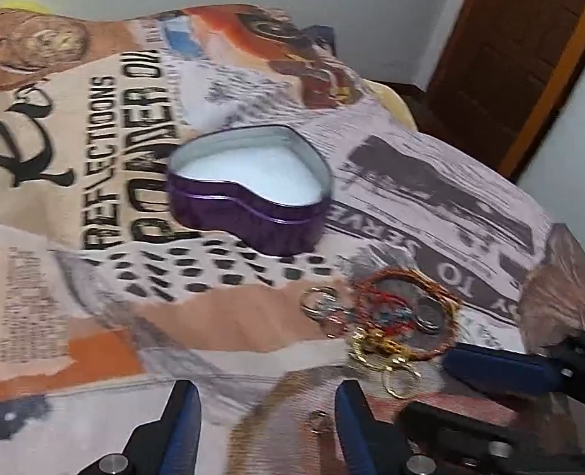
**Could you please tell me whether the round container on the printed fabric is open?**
The container is heart-shaped, not round.

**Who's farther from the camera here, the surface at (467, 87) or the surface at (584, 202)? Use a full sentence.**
Checking the surface at (467, 87) against the surface at (584, 202), the farther from the camera turns out to be the surface at (467, 87).

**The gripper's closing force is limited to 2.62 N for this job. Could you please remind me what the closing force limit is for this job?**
The closing force limit is 2.62 N.

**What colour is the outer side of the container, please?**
The outer side of the container is purple.

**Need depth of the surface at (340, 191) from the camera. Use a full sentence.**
The camera sees the surface at (340, 191) at a depth of 27.5 cm.

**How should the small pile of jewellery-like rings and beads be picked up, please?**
Gently, without tangling or pulling it.

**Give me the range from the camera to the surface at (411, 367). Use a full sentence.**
As far as I can tell, the surface at (411, 367) is 17.5 cm from the camera.

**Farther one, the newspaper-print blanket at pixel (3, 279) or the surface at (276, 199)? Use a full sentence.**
In this photo, of the newspaper-print blanket at pixel (3, 279) and the surface at (276, 199), the more distant one is the surface at (276, 199).

